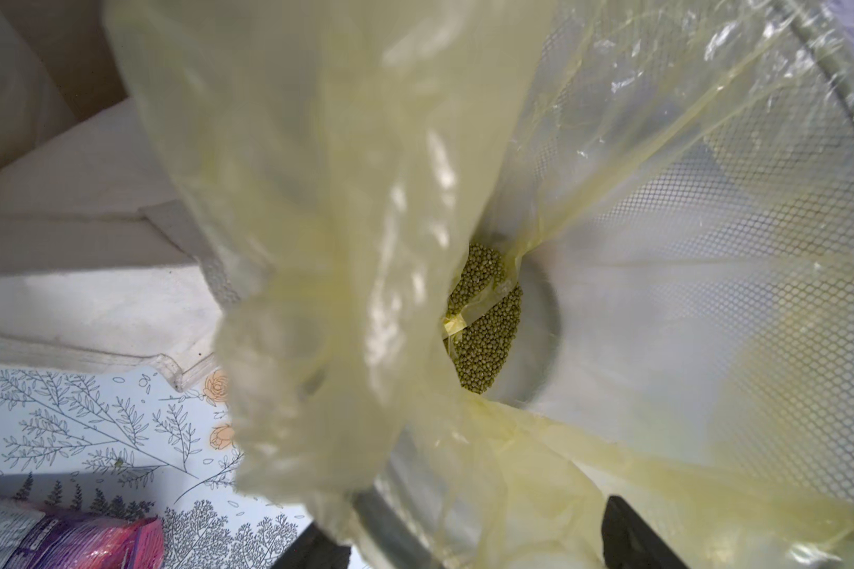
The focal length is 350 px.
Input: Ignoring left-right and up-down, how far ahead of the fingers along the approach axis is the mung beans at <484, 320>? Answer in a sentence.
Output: Along where the gripper points, the separation between its tips and the mung beans at <484, 320> is 0.243 meters.
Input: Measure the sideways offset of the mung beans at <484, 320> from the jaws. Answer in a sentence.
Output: Lining my fingers up with the mung beans at <484, 320> takes a sideways move of 0.012 meters right.
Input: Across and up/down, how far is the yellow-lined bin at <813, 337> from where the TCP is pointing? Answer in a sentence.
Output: Lining up the fingers on the yellow-lined bin at <813, 337> means moving them 0.158 meters right and 0.004 meters up.
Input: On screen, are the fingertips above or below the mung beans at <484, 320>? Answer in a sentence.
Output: The fingertips appear below the mung beans at <484, 320> in the frame.
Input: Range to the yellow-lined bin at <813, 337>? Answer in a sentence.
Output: The yellow-lined bin at <813, 337> appears at a camera distance of 0.163 meters.
